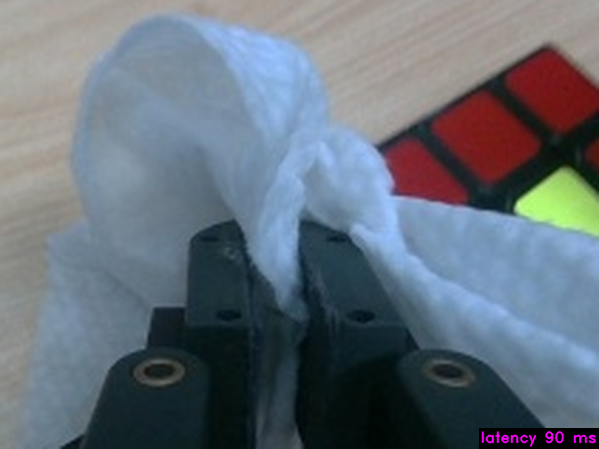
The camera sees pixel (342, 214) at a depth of 9.2cm.
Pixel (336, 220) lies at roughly 9.2cm from the camera.
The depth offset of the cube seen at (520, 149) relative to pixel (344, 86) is -7.5cm.
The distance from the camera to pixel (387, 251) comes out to 8.9cm.
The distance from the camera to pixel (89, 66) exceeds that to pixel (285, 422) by 8.7cm.
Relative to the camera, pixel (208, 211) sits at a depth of 9.3cm.
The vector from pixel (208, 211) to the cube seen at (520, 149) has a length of 5.4cm.
